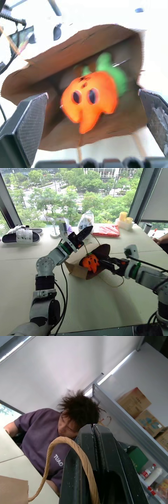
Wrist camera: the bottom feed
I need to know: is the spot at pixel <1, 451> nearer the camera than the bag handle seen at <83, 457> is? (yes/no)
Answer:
No
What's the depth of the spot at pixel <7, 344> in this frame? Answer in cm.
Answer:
83.9 cm
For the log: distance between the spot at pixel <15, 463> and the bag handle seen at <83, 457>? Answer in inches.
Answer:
21.1 in
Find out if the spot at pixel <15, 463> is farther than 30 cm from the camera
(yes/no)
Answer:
Yes
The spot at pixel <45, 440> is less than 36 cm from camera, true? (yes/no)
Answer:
No
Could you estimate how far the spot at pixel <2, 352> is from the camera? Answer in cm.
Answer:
83.7 cm
